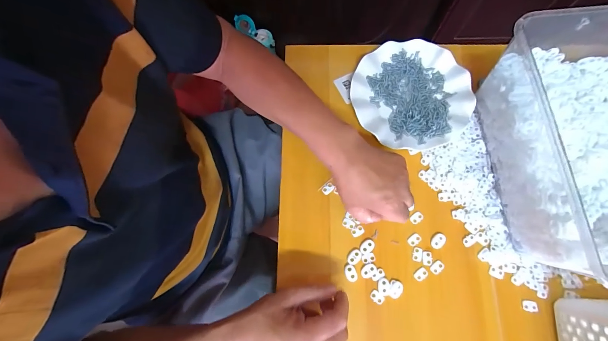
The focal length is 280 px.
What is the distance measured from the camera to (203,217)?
15.18 inches

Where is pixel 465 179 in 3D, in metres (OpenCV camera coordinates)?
(0.239, 0.014, 0.409)

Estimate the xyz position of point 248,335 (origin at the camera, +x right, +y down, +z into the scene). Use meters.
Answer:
(-0.059, 0.178, 0.298)

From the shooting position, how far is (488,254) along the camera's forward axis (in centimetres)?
38.5

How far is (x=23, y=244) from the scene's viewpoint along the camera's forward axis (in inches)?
7.39

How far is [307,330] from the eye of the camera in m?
0.287

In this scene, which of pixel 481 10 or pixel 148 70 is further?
pixel 481 10

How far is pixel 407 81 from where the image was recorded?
17.60 inches

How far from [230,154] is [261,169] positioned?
2.75 inches

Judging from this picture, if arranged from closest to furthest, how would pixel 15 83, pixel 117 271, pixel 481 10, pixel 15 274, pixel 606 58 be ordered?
pixel 15 83
pixel 15 274
pixel 117 271
pixel 606 58
pixel 481 10

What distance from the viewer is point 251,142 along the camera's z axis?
510 millimetres

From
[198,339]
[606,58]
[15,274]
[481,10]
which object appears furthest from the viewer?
[481,10]

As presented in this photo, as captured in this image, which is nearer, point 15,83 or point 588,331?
point 15,83

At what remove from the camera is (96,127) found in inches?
8.73

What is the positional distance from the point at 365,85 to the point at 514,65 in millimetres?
196

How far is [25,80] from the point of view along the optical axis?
0.152 meters

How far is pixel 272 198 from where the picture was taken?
0.547 meters

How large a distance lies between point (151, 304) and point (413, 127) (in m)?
0.475

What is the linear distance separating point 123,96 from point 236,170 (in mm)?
245

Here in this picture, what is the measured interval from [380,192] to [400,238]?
11.2 cm

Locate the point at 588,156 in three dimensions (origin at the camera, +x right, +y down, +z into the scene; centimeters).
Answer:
(37.1, -1.9, 36.1)

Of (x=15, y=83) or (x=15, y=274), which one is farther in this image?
(x=15, y=274)

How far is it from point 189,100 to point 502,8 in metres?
0.788
